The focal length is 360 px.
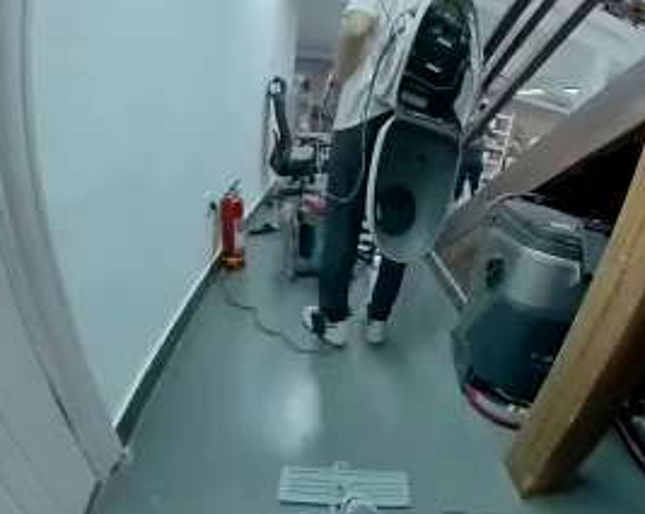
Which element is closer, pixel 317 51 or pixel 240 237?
pixel 240 237

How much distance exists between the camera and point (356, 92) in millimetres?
1376

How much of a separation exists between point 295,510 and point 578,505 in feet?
3.26

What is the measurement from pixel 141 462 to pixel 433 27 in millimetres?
1829

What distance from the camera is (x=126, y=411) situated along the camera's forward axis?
1.20 metres

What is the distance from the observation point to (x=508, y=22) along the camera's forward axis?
5.336ft

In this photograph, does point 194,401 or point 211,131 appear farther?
point 211,131

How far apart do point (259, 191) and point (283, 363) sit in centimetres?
241.9

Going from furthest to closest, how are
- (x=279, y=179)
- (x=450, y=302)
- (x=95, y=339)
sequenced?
(x=279, y=179), (x=450, y=302), (x=95, y=339)

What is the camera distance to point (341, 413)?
1.34 meters

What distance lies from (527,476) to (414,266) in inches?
80.34

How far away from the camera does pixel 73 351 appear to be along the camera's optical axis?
2.936 feet

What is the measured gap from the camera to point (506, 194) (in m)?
1.73

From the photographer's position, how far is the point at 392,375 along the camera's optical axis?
1573mm

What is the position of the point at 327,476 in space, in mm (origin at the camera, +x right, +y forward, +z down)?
(-6, 1064, 716)

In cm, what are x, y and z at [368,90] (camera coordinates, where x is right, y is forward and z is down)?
(15.2, 134.0, -62.0)

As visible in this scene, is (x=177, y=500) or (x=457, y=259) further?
(x=457, y=259)

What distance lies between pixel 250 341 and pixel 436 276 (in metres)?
1.53

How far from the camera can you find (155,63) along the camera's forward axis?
4.511 ft

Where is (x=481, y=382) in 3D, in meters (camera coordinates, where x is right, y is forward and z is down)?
(0.661, 1.360, 0.513)

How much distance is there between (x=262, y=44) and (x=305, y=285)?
2.15 meters

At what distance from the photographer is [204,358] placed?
5.424ft

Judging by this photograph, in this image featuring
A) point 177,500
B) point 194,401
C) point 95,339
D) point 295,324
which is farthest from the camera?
point 295,324
